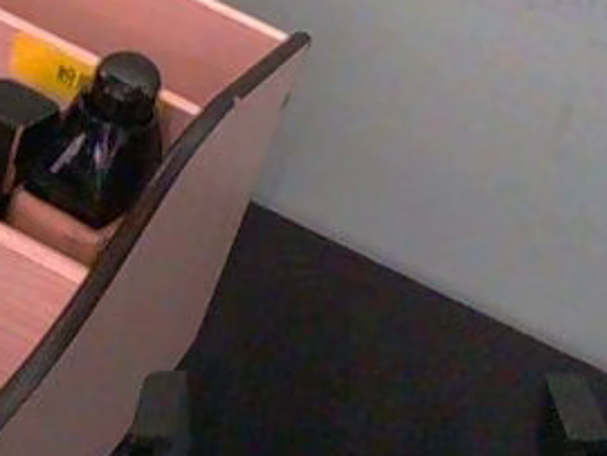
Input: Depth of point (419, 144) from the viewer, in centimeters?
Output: 42.5 centimeters
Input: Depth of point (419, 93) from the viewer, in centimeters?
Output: 41.4 centimeters
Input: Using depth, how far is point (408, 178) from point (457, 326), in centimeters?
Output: 7.5 centimeters
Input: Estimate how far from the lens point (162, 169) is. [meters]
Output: 0.215 meters
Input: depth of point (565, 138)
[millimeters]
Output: 403 millimeters
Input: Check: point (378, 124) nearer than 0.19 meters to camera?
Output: no
